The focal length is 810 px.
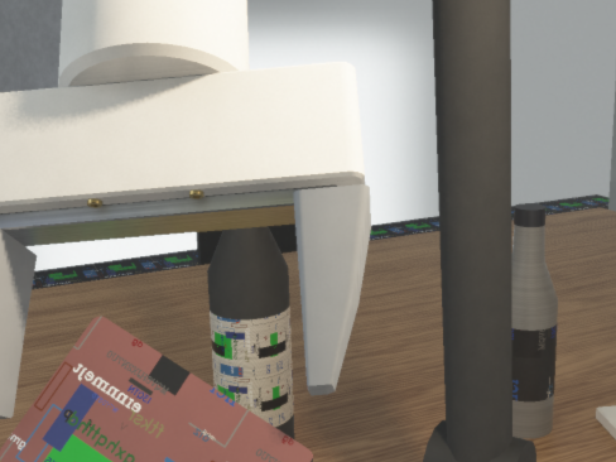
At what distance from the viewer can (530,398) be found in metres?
0.796

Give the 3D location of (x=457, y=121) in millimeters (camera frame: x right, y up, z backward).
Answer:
(84, 61, -450)

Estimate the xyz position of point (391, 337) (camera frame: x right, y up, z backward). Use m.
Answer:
(0.112, -0.143, -1.080)

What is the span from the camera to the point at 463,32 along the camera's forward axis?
0.432 meters

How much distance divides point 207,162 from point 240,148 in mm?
12

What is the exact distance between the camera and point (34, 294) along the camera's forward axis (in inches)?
51.48

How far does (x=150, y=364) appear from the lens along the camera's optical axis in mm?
262

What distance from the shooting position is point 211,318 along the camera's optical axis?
75.5cm

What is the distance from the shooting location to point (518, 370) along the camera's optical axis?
792 millimetres

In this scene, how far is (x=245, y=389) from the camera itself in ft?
2.454

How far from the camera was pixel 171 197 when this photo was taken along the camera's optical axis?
269mm

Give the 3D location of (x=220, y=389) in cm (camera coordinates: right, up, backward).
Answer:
(-8.2, -14.9, -76.3)

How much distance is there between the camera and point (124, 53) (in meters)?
0.264
